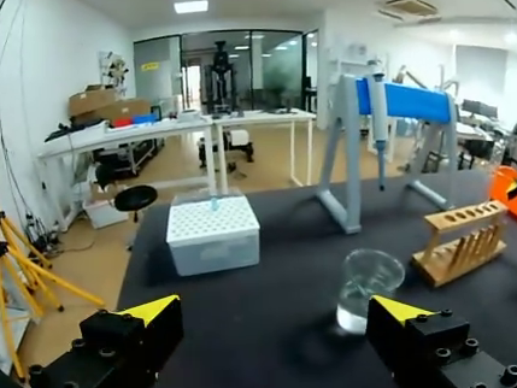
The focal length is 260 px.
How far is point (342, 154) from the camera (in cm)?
347.0
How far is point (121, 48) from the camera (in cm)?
364.7
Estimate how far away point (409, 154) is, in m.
3.56
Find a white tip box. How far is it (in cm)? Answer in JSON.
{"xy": [213, 231], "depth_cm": 33.8}
